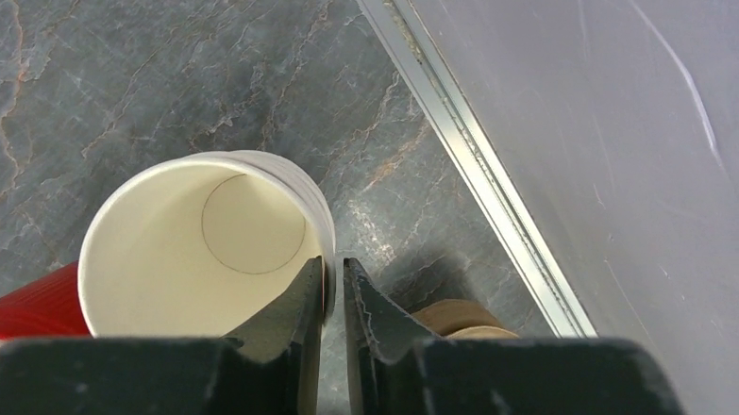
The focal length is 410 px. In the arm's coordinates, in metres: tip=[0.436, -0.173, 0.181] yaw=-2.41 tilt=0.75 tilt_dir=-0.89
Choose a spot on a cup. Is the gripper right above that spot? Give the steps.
Cup: pixel (207, 232)
Where the gripper would land: (325, 211)
Offset right in the picture ≈ -0.060 m
Offset up in the picture ≈ 0.003 m
Picture right, in the arm's axes = (cos(yaw), sin(yaw)) = (cos(-2.41), sin(-2.41)) = (-0.744, -0.668)
Picture up, in the arm's axes = (-sin(yaw), cos(yaw)) = (0.668, -0.744)
Move = offset right * picture right + offset up * picture up = -0.060 * (-0.744, -0.668) + 0.003 * (0.668, -0.744) = (0.047, 0.038) m
Target = tip + move = (0.436, -0.173) + (0.047, 0.038) = (0.483, -0.135) m
Length of the move = sqrt(0.047^2 + 0.038^2) = 0.060 m
Lined up (within 0.02 m)? 0.060 >= 0.02, so no
